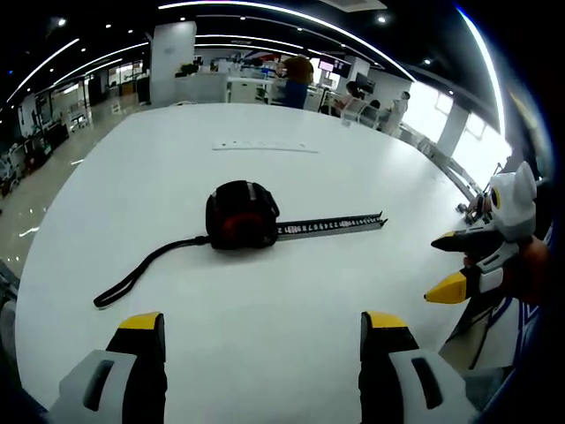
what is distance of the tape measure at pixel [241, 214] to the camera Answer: Approximately 20.2 centimetres.
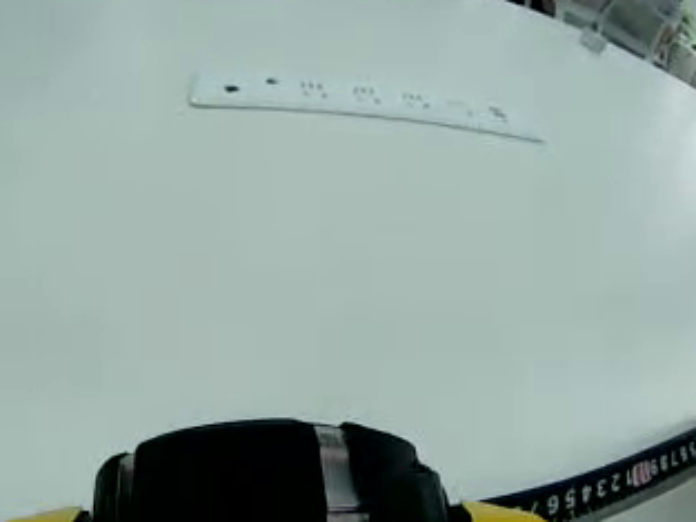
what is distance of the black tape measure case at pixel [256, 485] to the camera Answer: Approximately 7.5 centimetres.
